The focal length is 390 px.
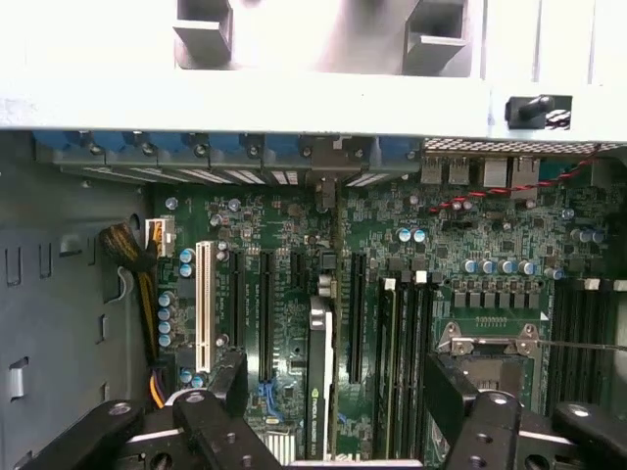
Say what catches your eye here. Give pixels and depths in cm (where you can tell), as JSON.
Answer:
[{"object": "black memory sticks", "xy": [402, 344], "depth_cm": 26.7}, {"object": "green motherboard", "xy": [489, 235], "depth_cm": 26.6}, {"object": "gpu", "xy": [319, 378]}]

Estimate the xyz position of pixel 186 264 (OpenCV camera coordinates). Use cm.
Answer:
(-8.3, 1.7, 25.4)

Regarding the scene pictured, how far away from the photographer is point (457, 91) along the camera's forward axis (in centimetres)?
10.9

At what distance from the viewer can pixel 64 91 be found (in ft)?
0.346

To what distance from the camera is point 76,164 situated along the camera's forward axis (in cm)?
15.1

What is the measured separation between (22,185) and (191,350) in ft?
0.506

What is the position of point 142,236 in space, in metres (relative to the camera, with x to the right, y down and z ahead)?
(-0.110, -0.002, 0.249)

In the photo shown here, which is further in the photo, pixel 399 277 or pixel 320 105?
pixel 399 277

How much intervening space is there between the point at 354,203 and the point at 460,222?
2.83 inches

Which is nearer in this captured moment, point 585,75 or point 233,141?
point 233,141

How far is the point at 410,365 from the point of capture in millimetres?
268

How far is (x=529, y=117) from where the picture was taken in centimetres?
10.9

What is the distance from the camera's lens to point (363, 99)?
108mm

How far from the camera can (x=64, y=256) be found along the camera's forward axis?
0.171m

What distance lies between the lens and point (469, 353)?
0.269m

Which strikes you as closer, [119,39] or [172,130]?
[172,130]

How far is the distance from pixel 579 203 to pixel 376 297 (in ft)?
0.513

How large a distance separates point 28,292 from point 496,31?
324 millimetres
